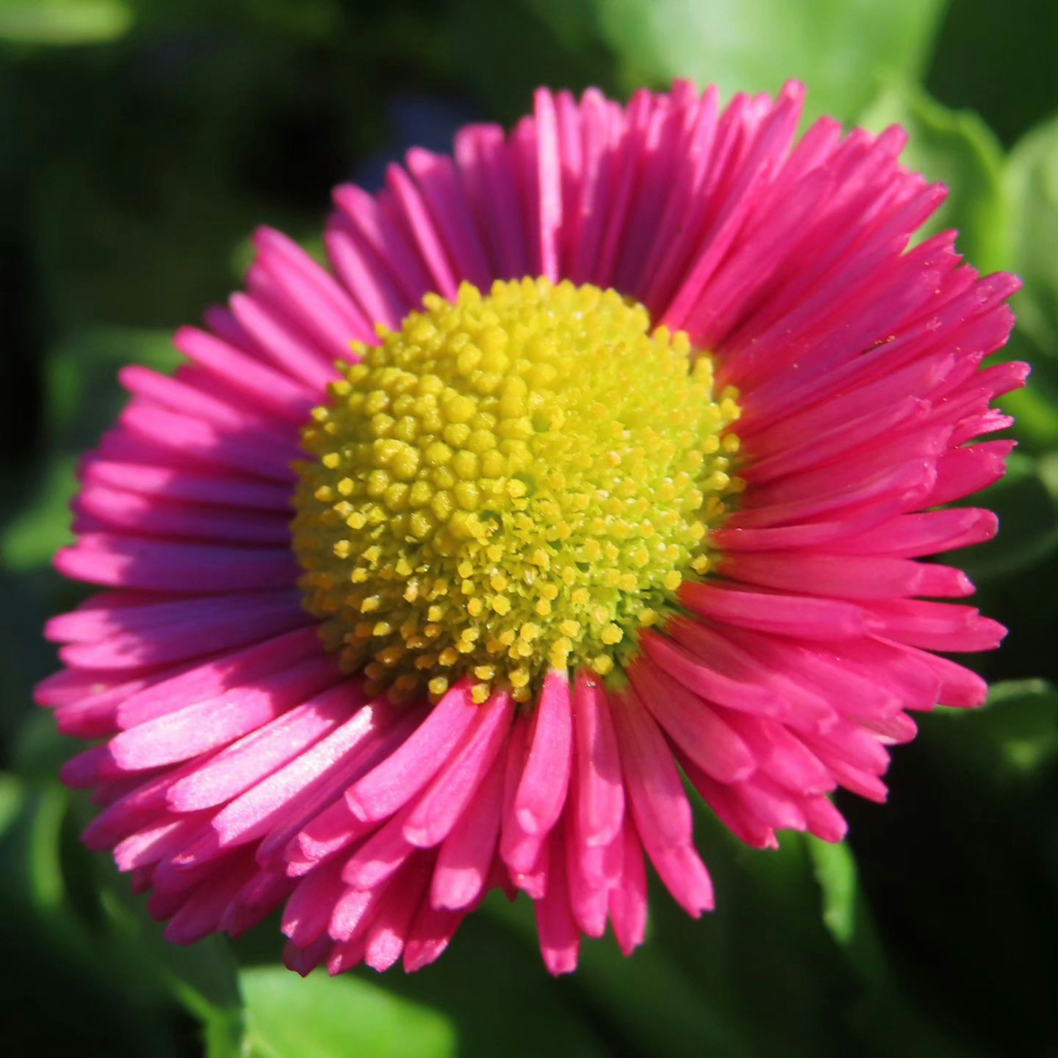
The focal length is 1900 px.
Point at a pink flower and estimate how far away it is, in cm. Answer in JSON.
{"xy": [534, 528], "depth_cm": 6.1}
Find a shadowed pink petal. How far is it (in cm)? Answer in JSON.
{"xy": [660, 805], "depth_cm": 5.4}
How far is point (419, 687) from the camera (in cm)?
6.4
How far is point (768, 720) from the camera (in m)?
0.06
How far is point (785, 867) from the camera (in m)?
0.06
